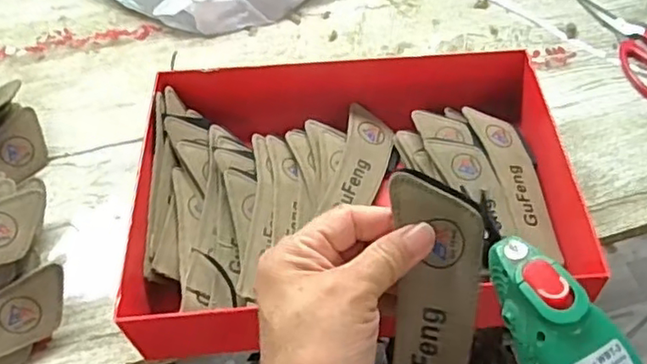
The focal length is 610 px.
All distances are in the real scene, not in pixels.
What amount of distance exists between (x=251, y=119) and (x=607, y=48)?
1.251ft

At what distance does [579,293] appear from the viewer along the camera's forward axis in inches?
9.72

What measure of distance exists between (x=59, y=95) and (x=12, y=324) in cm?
26.4

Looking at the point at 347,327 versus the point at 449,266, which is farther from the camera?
the point at 449,266

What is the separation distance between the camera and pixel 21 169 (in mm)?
568

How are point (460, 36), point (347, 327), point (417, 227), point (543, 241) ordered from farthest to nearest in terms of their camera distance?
point (460, 36), point (543, 241), point (417, 227), point (347, 327)

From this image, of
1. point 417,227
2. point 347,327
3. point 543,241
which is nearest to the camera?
point 347,327

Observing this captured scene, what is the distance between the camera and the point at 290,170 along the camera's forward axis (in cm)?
52.4

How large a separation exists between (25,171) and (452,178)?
1.221 ft

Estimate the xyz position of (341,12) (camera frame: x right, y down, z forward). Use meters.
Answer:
(0.021, -0.189, 0.691)

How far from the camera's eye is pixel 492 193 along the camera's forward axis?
490 millimetres

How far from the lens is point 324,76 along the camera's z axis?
0.573 meters

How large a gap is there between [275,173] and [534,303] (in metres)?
0.300

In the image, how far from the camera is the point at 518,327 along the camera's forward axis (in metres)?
0.261

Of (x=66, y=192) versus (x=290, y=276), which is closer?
(x=290, y=276)

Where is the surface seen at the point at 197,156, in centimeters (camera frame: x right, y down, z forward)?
(-10.2, -2.1, 52.0)

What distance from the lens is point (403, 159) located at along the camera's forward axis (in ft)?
1.769

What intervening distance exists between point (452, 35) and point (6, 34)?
479 mm

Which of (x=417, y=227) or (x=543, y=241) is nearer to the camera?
(x=417, y=227)

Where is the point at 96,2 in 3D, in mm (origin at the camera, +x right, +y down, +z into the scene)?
(-253, -202, 728)

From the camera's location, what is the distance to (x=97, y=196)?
0.553 m

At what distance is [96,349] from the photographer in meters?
0.459

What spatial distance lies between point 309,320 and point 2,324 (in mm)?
291
